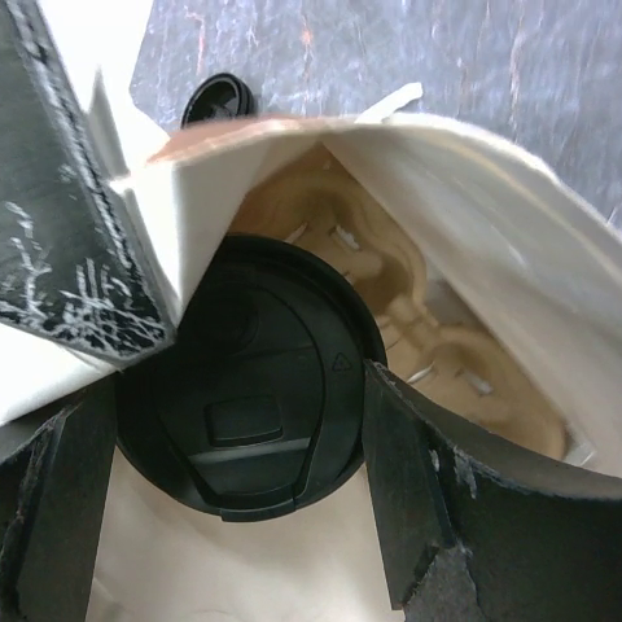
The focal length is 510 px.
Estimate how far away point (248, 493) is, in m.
0.142
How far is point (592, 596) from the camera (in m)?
0.055
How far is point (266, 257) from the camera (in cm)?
15.0
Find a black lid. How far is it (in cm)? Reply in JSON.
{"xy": [241, 417], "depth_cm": 14.5}
